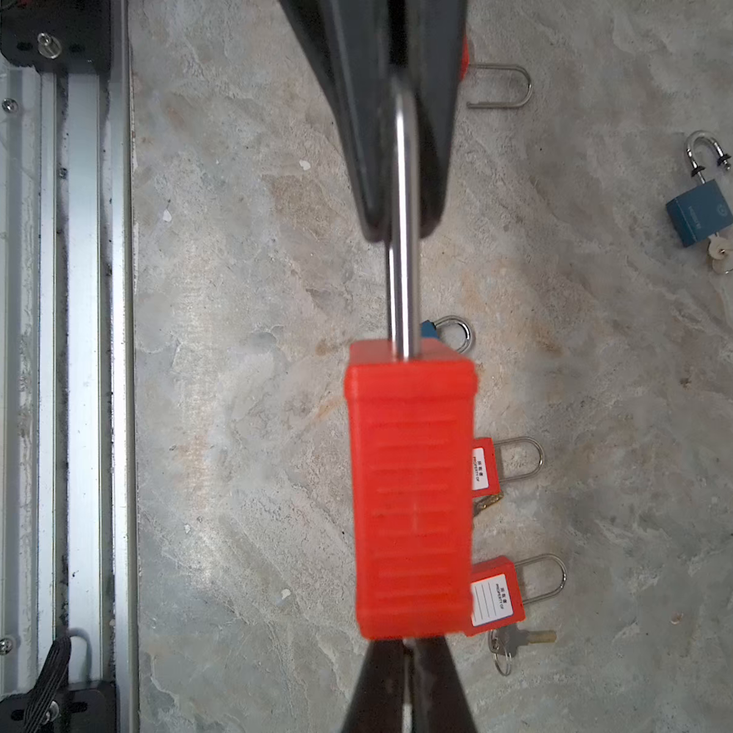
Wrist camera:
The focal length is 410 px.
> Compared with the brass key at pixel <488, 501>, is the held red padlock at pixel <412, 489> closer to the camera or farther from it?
Closer.
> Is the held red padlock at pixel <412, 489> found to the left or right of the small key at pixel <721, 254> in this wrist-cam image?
Left.
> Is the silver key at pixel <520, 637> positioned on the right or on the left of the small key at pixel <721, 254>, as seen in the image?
Left.
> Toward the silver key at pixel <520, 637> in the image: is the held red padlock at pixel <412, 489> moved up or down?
Down.
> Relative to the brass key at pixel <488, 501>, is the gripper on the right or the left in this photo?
Left.
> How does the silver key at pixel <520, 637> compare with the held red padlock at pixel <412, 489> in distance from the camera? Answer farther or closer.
Farther.
